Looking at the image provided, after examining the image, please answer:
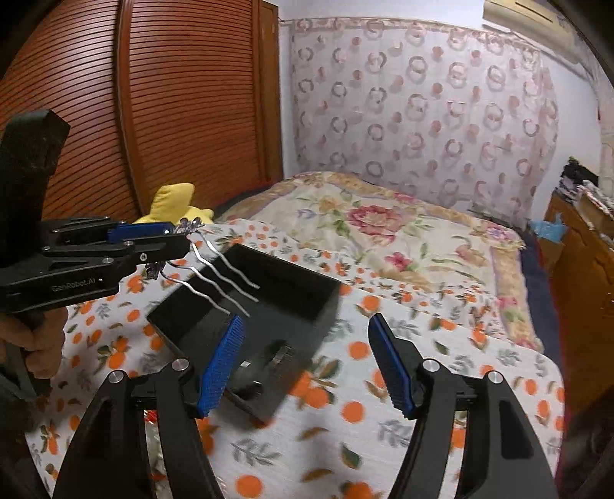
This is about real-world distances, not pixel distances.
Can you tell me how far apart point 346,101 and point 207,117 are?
1317mm

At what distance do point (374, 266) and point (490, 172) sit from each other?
151.9 cm

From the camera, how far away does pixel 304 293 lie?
22.6 cm

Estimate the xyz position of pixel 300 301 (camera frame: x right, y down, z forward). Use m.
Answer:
(-0.005, 0.042, 0.234)

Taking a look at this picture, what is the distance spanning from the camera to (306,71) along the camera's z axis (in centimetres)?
160.3

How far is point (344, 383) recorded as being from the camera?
0.603ft

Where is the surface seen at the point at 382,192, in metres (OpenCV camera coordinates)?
(0.422, -0.367, 1.229)

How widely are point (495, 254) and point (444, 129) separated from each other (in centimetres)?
115.9

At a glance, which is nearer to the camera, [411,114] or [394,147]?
[411,114]

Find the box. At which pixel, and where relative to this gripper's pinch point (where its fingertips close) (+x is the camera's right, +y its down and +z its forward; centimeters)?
(307,303), offset (0.1, 0.7, 10.1)

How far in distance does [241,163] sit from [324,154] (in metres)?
1.142

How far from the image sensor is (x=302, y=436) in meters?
0.146

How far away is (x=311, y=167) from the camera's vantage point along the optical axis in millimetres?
2153

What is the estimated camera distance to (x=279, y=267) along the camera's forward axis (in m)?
0.230

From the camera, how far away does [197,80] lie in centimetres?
67.8

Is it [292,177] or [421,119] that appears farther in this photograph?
[421,119]

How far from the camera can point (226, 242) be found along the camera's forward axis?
361mm

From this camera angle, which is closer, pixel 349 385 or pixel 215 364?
pixel 215 364
